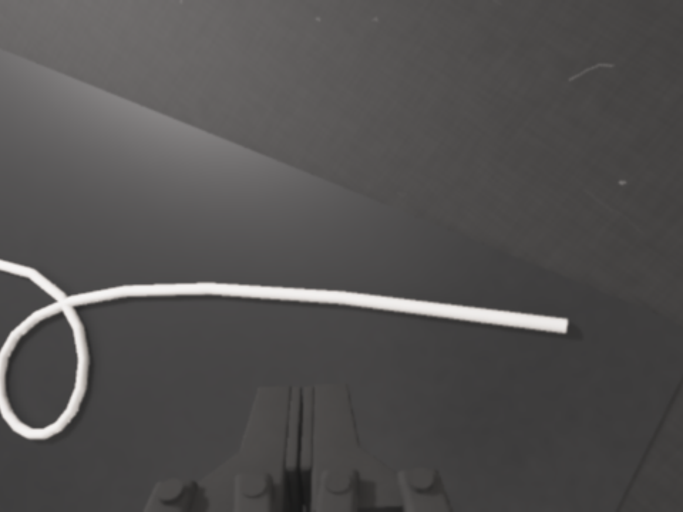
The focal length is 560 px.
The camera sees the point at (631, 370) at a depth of 20.0 cm.
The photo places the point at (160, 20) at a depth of 29.7 cm.
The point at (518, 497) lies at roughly 21.4 cm from the camera.
